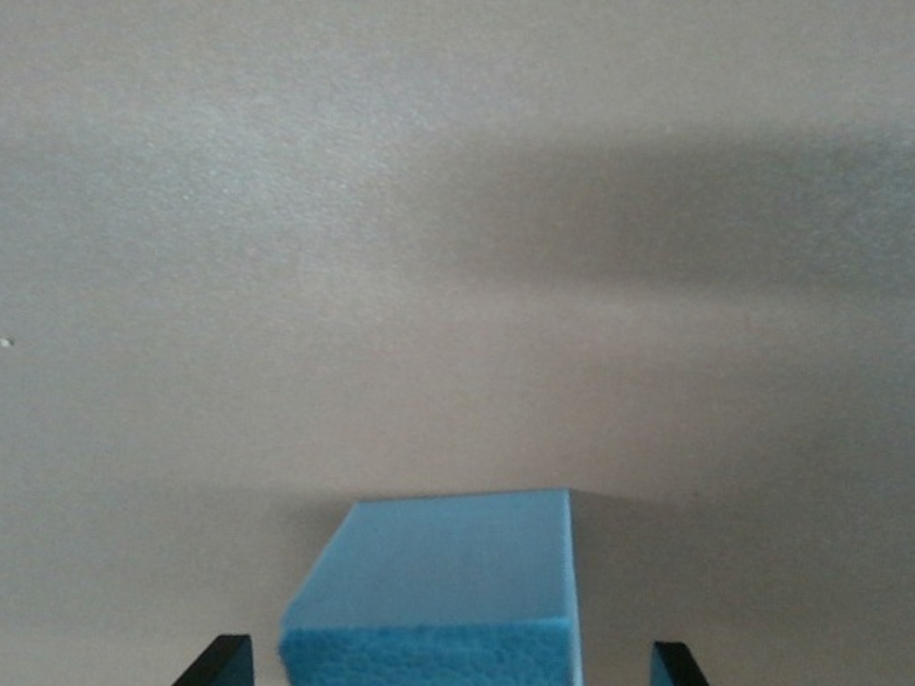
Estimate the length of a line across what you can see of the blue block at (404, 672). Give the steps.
True size ≈ 5.5 cm
Endpoints: (289, 680), (578, 661)
Size in pixels = sqrt((578 - 289)^2 + (680 - 661)^2) = 290 px
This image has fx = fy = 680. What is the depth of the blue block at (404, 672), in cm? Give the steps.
Depth = focal length * true size / size in pixels = 680 * 5.5 / 290 = 12.9 cm
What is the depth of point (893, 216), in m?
0.149
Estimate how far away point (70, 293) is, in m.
0.170
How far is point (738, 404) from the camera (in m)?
0.165
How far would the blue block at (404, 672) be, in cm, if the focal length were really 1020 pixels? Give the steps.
Depth = focal length * true size / size in pixels = 1020 * 5.5 / 290 = 19.3 cm
